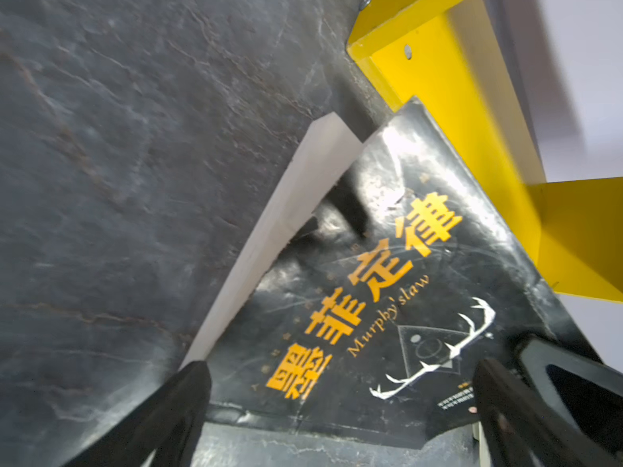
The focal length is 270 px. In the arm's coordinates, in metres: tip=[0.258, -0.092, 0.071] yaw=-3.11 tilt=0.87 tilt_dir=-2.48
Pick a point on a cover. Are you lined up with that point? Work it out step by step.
Cover: pixel (404, 288)
Going straight down, the gripper lands at: (270, 342)
Gap right in the image: about 0.057 m
Gap up in the image: about 0.021 m
Image right, in the arm's axes = (cos(yaw), sin(yaw)) = (cos(-3.11), sin(-3.11)) = (-1.000, -0.032)
Image up, in the arm's axes = (-sin(yaw), cos(yaw)) = (0.032, -1.000)
Move = gap right * image right + gap up * image up = 0.057 * (-1.000, -0.032) + 0.021 * (0.032, -1.000) = (-0.056, -0.023) m
Target = tip + move = (0.258, -0.092) + (-0.056, -0.023) = (0.202, -0.115) m
Distance to move = sqrt((-0.056)^2 + (-0.023)^2) = 0.061 m
Lined up (within 0.02 m)? 0.061 >= 0.02, so no
